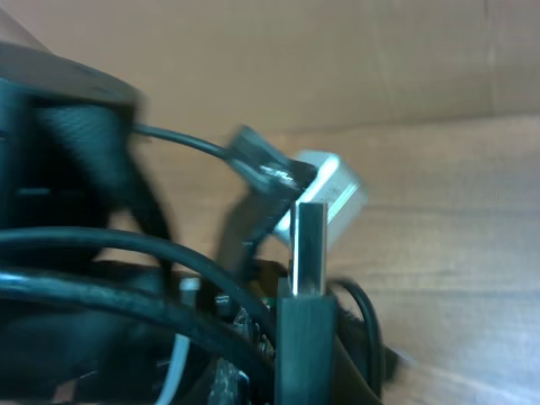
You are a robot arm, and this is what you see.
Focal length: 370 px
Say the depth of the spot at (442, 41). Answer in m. 0.463 m
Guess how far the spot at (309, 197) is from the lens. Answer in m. 0.151 m
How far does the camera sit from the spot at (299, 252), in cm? 6.8 cm
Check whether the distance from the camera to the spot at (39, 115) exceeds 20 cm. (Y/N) N
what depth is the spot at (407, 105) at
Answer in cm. 58.2 cm
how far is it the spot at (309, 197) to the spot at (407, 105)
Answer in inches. 19.8 in
